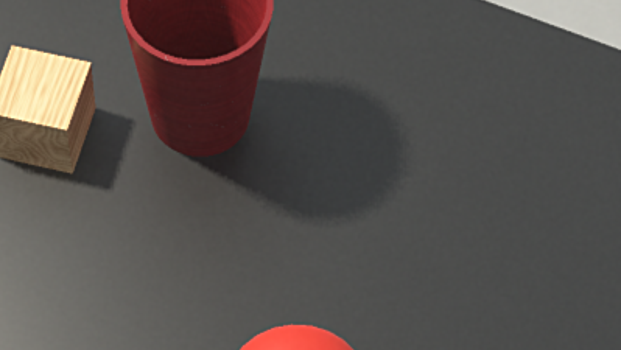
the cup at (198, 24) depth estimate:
40.5 inches
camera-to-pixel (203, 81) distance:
38.0 inches
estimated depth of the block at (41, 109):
39.4 inches
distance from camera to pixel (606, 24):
88.4 inches
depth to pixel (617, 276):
39.7 inches
